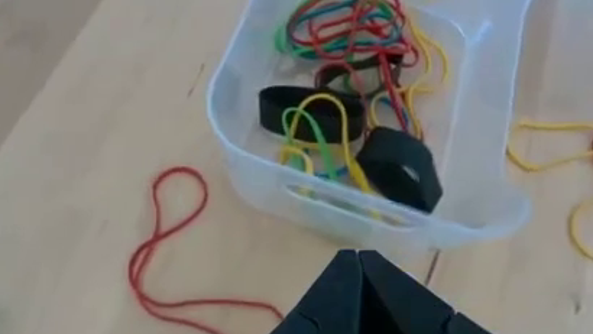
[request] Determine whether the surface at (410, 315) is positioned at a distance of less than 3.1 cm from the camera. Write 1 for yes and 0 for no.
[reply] 0
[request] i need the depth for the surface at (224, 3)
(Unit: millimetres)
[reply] Around 308 mm.
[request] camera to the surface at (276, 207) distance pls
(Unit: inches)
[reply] Its depth is about 9.9 in.
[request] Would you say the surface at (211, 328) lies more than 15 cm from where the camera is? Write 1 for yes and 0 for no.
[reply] 1
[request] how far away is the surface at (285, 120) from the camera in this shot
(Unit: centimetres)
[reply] That's 25.5 cm.
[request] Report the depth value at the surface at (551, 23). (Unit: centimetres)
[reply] Depth: 35.1 cm.
